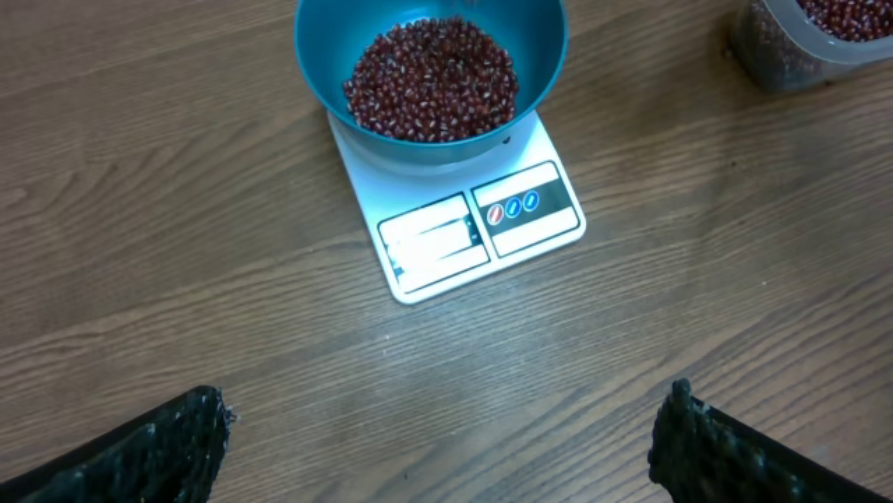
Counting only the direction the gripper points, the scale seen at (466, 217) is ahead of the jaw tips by 237 mm.
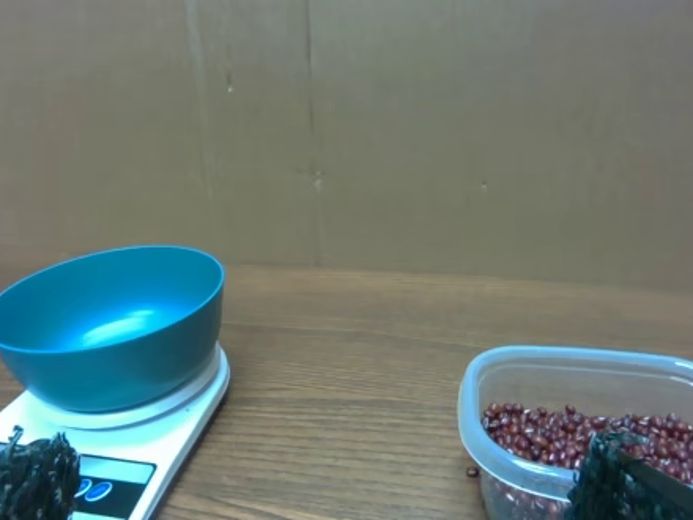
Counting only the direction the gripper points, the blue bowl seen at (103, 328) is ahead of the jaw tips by 309 mm.
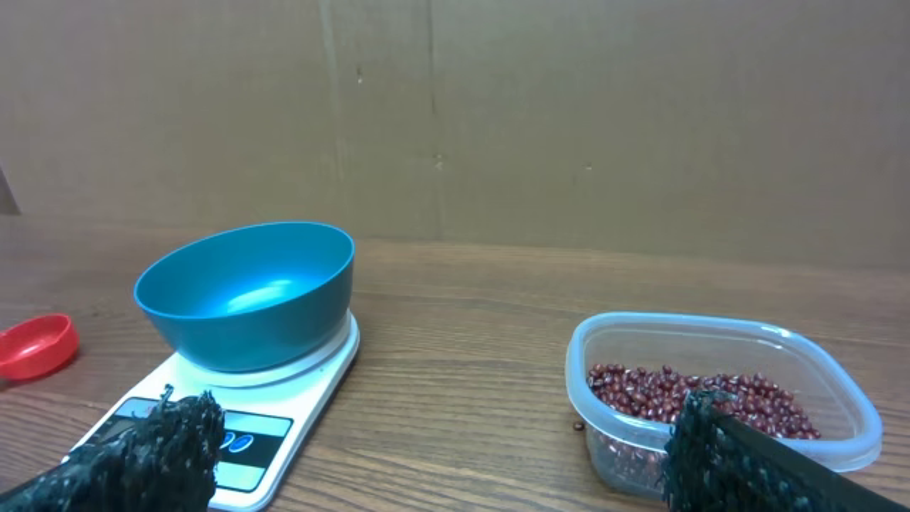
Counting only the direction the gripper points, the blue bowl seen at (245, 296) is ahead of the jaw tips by 309 mm.
